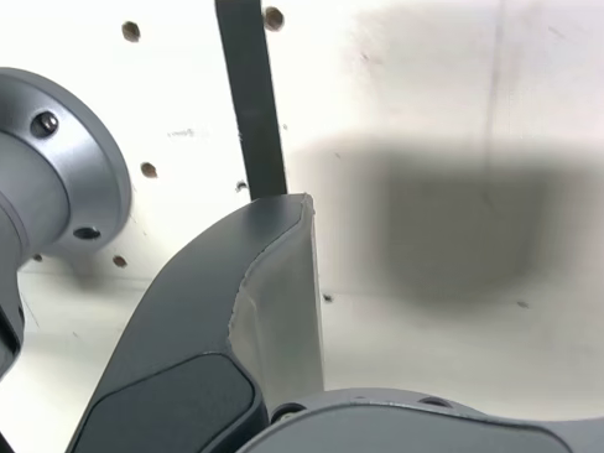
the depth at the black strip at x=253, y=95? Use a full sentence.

In this image, the depth of the black strip at x=253, y=95 is roughly 22 centimeters.

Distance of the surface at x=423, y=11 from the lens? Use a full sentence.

From the lens, the surface at x=423, y=11 is about 19 centimeters away.

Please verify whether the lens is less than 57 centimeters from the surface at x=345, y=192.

Yes

